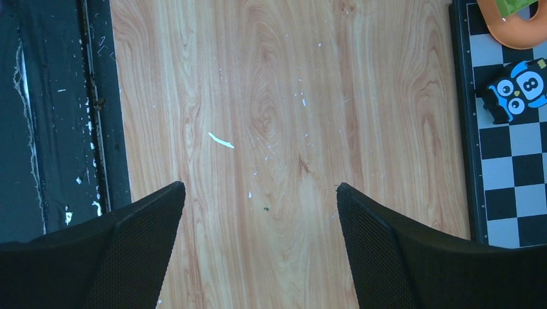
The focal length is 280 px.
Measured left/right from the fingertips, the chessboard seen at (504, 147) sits 10.7 inches to the right.
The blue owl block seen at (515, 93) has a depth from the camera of 11.6 inches.
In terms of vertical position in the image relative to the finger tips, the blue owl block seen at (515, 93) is further up.
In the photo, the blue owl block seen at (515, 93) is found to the right of the gripper.
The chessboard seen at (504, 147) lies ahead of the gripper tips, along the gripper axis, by 5.0 inches.
